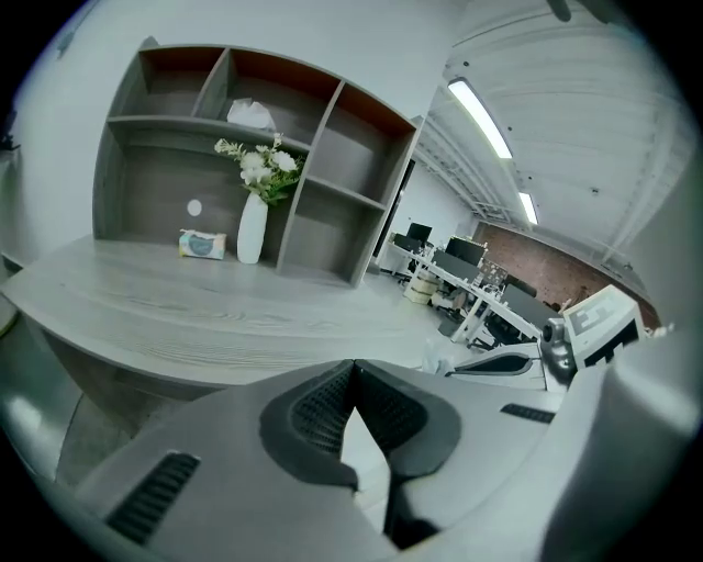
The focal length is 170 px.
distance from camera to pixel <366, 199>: 0.42 meters
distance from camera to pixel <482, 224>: 4.23 meters
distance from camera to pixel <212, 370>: 0.15 meters
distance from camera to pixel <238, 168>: 0.36 meters
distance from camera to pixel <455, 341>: 2.01 meters
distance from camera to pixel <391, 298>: 2.69 meters
